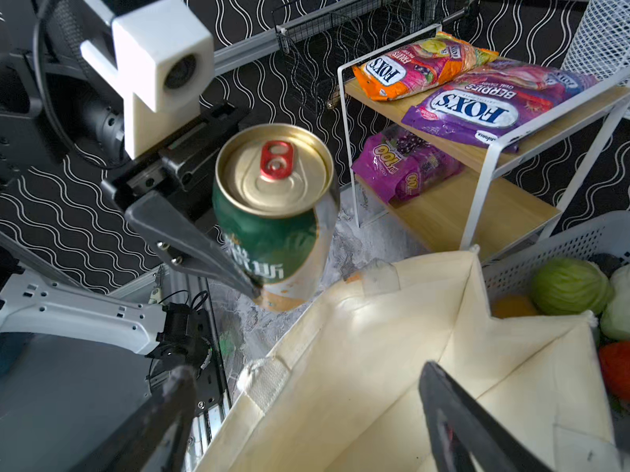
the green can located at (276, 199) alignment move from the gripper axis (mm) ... 14 left, 42 up
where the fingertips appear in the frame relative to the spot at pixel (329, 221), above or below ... below
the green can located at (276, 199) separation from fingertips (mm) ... 74
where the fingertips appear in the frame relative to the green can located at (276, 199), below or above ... below
